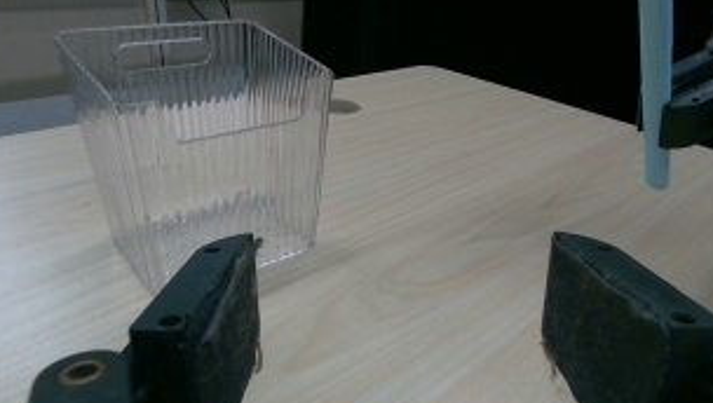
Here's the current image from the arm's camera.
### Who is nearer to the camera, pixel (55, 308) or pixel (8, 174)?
pixel (55, 308)

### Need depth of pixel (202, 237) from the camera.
25.2cm

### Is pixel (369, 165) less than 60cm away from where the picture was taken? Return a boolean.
true

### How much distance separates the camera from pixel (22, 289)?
25.7cm

